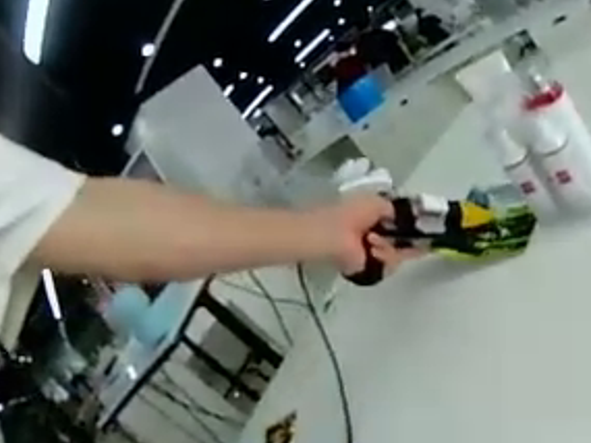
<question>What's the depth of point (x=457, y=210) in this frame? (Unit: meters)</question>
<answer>I'd say 0.474 meters.</answer>
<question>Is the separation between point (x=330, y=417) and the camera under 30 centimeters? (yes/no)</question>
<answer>No</answer>
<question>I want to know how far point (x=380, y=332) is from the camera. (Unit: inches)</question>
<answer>Maybe 19.6 inches.</answer>
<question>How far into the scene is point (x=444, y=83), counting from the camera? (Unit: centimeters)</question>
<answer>Around 268.9 centimeters.</answer>
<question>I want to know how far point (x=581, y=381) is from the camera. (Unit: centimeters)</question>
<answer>I'd say 22.6 centimeters.</answer>
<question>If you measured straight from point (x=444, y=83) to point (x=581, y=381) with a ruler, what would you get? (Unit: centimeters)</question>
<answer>My estimate is 278.0 centimeters.</answer>
